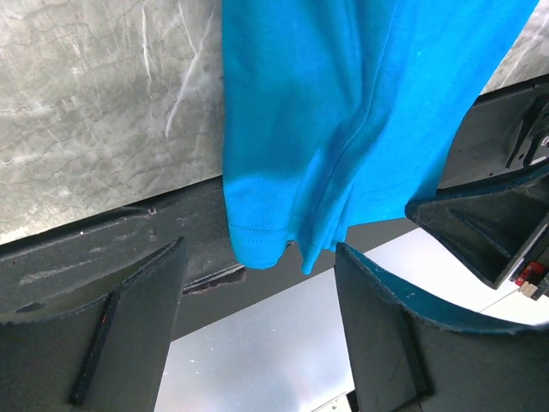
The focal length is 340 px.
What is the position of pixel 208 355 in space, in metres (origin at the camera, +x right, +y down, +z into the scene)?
(-0.054, 0.124, 0.280)

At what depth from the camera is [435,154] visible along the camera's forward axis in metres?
0.232

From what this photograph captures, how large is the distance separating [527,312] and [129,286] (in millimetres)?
1042

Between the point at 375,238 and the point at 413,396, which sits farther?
the point at 375,238

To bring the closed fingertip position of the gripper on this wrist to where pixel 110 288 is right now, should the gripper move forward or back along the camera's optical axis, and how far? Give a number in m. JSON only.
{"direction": "back", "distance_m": 0.060}

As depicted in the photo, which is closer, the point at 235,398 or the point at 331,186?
the point at 331,186

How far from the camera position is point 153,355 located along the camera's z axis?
4.37 inches

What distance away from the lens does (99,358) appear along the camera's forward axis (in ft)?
0.251

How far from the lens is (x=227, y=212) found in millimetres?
182

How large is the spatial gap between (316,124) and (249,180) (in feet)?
0.144

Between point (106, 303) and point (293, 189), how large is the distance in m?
0.117

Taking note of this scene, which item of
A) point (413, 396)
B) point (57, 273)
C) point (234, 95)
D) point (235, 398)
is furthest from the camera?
point (235, 398)

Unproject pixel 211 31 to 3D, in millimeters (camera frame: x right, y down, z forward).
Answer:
(-24, -68, 129)

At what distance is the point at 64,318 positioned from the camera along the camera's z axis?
65mm

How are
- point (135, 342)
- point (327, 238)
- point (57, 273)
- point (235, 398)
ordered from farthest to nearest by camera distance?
point (235, 398) → point (327, 238) → point (57, 273) → point (135, 342)

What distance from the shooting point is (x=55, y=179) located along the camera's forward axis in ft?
0.450

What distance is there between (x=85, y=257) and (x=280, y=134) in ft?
0.374

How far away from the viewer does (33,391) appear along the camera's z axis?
0.197ft

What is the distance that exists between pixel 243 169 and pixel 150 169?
1.70 inches

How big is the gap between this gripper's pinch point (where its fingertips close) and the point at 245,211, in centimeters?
3.6

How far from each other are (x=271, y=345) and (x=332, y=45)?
0.888 feet

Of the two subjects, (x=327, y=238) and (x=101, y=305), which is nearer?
(x=101, y=305)

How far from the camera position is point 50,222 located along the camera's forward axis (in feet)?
0.485

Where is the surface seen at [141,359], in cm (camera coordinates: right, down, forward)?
(-4.0, 4.6, 10.0)

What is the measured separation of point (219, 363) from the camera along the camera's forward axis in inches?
11.68

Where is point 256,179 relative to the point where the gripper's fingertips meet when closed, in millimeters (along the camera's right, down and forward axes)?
(-3, -32, 21)

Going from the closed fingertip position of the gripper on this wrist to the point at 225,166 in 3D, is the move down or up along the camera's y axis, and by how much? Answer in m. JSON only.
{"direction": "up", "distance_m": 0.038}
